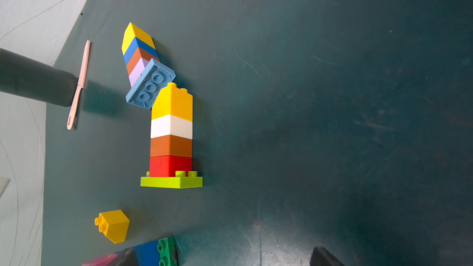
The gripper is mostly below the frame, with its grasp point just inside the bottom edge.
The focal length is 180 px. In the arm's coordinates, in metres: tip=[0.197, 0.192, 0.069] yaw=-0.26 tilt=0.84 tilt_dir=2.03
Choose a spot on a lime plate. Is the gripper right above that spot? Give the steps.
Lime plate: pixel (171, 182)
Going straight down, the gripper lands at: (266, 234)
Gap right in the picture: about -0.079 m
Gap up in the picture: about 0.038 m
Picture right, in the arm's axes = (cos(yaw), sin(yaw)) = (cos(-0.26), sin(-0.26)) = (0.966, -0.257)
Picture up, in the arm's axes = (-sin(yaw), cos(yaw)) = (0.257, 0.966)
Move = gap right * picture right + gap up * picture up = -0.079 * (0.966, -0.257) + 0.038 * (0.257, 0.966) = (-0.067, 0.057) m
Target = tip + move = (0.197, 0.192) + (-0.067, 0.057) = (0.130, 0.249) m
Distance to move = sqrt((-0.067)^2 + 0.057^2) = 0.088 m
Lined up (within 0.02 m)? 0.088 >= 0.02, so no
